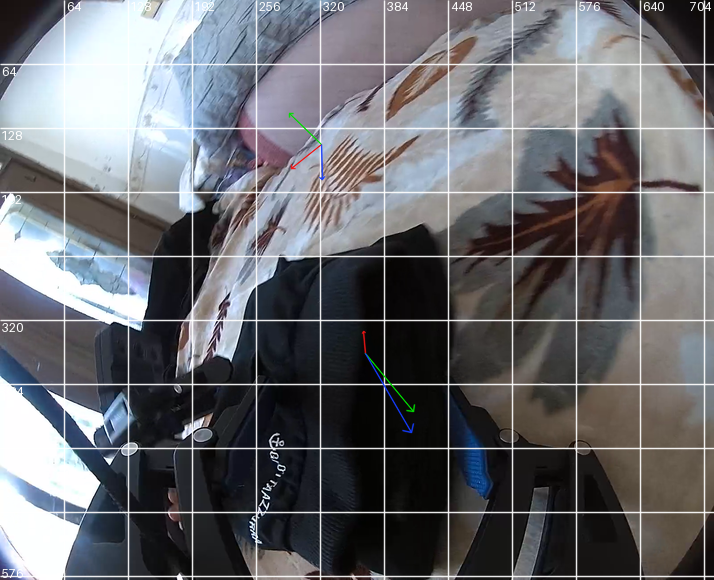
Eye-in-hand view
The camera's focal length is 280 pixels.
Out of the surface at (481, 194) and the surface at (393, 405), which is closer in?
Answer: The surface at (393, 405).
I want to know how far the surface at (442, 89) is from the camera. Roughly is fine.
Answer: 19 centimetres.
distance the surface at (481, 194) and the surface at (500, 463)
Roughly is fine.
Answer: 13 centimetres.
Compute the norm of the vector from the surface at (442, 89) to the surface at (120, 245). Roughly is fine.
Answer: 143 centimetres.
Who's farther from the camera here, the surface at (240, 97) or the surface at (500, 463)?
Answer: The surface at (240, 97).
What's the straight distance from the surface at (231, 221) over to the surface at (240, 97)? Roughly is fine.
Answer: 32 centimetres.
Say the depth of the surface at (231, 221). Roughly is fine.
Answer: 63 centimetres.
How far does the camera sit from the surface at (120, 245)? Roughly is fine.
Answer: 95 centimetres.
